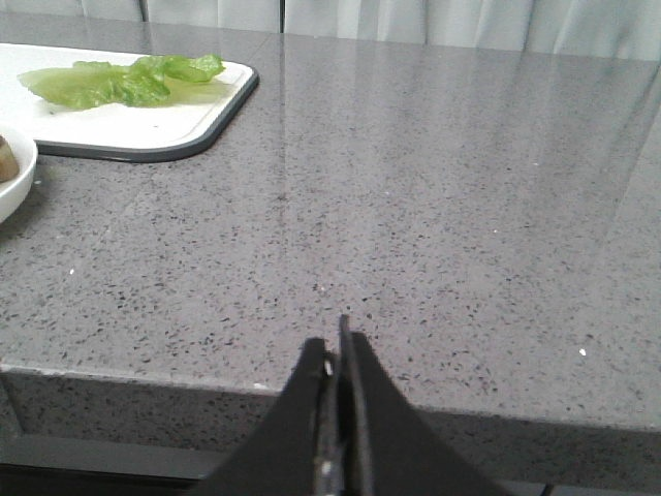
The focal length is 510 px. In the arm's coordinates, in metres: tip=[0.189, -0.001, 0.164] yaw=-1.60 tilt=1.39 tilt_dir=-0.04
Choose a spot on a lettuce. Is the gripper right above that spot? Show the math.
Lettuce: at (119, 81)
Where the gripper would land: below the picture
Gap right in the picture ≈ -0.175 m
Gap up in the picture ≈ 0.341 m
Picture right, in the arm's axes = (cos(yaw), sin(yaw)) = (cos(-1.60), sin(-1.60)) = (-0.029, -1.000)
Picture up, in the arm's axes = (-sin(yaw), cos(yaw)) = (1.000, -0.029)
Move = gap right * picture right + gap up * picture up = -0.175 * (-0.029, -1.000) + 0.341 * (1.000, -0.029) = (0.346, 0.165) m
New position = tip + move = (0.189, -0.001) + (0.346, 0.165) = (0.535, 0.164) m
Distance to move = sqrt(0.346^2 + 0.165^2) = 0.383 m
Lined up (within 0.02 m)? 0.383 >= 0.02, so no
